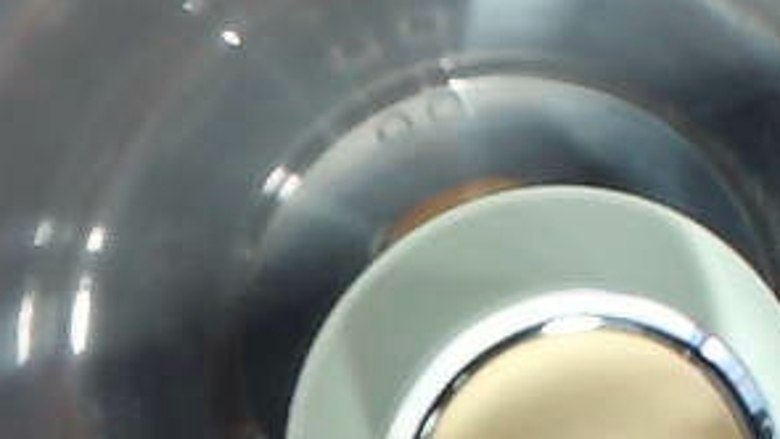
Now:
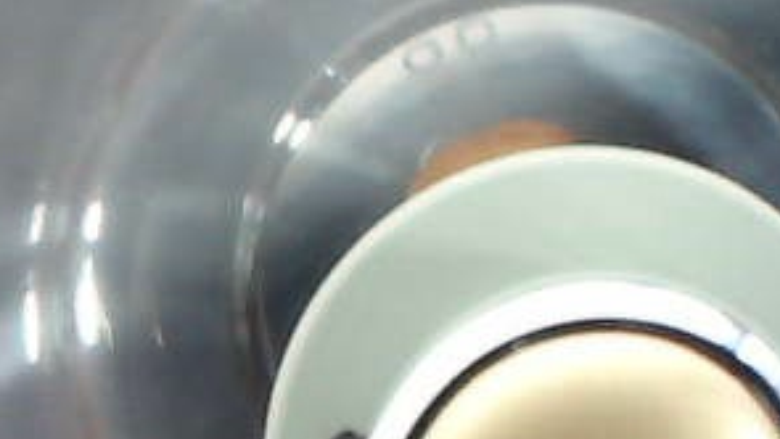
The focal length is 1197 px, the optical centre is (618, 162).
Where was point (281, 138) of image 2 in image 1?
[271, 189]
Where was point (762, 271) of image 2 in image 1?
[707, 294]
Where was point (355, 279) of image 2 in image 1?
[363, 295]
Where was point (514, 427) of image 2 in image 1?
[504, 408]
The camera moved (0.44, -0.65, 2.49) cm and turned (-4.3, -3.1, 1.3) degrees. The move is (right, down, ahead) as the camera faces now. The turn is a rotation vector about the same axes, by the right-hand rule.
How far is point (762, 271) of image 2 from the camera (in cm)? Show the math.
Match in image 1: (707, 294)
Lens distortion: small
Without the rotation = (707, 294) rotated by (4.3, 3.1, -1.3) degrees = (774, 201)
Shift in y = 201 - 271 = -70 px
Pixels from centre = 201 - 162 = 39 px
Depth = (focal length * move down - pixels from centre * move ahead) / shift = (1197 * (-0.65) - 39 * 2.49) / (-70) = (-778.05 - 97.11) / (-70) = -875.16 / (-70) = 12.5 cm
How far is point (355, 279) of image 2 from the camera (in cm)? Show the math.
Match in image 1: (363, 295)
Lens distortion: small
Without the rotation = (363, 295) rotated by (4.3, 3.1, -1.3) degrees = (433, 209)
Shift in x = 433 - 355 = 78 px
Pixels from centre = 433 - 618 = -185 px
Depth = (focal length * move right - pixels from centre * move ahead) / shift = (1197 * 0.44 - (-185) * 2.49) / 78 = (526.68 - (-460.65)) / 78 = 987.33 / 78 = 12.7 cm
